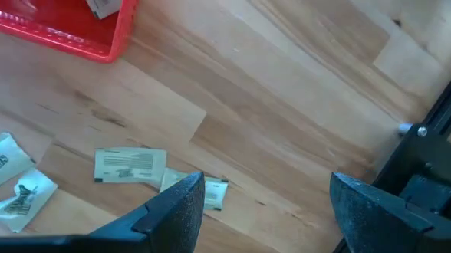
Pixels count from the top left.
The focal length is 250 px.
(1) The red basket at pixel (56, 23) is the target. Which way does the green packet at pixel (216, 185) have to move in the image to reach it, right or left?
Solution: left
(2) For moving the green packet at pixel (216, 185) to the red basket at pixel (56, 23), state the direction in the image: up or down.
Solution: up
